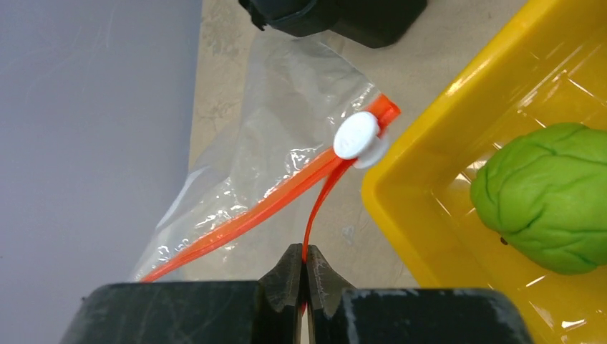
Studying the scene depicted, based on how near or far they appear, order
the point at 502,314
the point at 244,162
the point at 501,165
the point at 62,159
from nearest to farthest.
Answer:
the point at 502,314
the point at 501,165
the point at 244,162
the point at 62,159

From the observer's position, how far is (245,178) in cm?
39.4

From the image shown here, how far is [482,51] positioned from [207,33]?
439 millimetres

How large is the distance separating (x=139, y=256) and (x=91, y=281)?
71 mm

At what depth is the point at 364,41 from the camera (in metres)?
0.246

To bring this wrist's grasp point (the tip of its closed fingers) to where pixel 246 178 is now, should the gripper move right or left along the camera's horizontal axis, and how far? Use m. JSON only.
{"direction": "left", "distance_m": 0.076}

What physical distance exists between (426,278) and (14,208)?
497mm

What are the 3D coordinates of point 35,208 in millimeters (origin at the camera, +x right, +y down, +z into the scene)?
(-365, 43, 410)

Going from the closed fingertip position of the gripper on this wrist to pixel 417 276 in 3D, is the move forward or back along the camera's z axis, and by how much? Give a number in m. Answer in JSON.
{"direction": "forward", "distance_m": 0.029}

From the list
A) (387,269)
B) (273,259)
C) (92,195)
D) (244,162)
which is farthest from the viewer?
(92,195)

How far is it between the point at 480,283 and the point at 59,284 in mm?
534

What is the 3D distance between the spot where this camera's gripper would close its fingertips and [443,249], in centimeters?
9.9

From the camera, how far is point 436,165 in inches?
8.40

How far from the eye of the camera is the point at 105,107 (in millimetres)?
450

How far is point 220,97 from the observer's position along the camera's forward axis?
0.450 m

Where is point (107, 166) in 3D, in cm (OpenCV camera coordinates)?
(-30.2, -1.4, 46.2)

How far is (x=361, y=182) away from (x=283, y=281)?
0.196 metres

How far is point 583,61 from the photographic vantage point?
17.2 cm

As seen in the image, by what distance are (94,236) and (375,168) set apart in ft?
1.514

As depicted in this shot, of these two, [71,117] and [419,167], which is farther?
[71,117]

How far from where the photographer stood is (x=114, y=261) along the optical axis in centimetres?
48.7

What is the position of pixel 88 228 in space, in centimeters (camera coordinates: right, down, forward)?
(-32.7, 7.9, 45.6)

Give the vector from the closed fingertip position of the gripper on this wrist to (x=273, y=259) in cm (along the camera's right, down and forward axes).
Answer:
(-3.9, 6.2, 21.6)

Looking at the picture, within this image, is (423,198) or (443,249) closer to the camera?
(443,249)

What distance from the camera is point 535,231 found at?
0.135 metres

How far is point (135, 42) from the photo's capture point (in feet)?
1.524

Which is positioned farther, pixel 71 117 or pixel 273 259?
pixel 71 117
